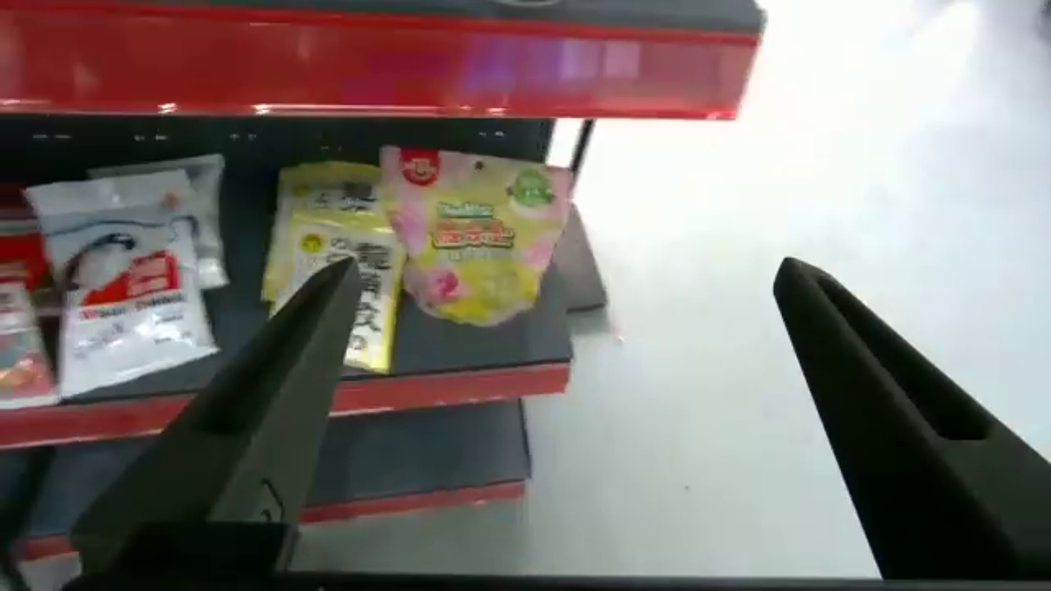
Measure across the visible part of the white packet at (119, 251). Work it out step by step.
True span ~ 21.3 cm
Edge pixels: (107, 179), (140, 375)
Span in pixels = sqrt((140 - 107)**2 + (375 - 179)**2) = 199 px
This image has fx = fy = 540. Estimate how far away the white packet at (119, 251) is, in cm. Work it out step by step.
Depth = focal length * true span / span in pixels = 540 * 21.3 / 199 = 57.8 cm
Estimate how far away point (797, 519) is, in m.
1.130
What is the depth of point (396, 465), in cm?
93.3
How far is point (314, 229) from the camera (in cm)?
62.6
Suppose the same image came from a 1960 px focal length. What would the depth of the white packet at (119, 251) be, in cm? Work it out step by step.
Depth = focal length * true span / span in pixels = 1960 * 21.3 / 199 = 209.8 cm
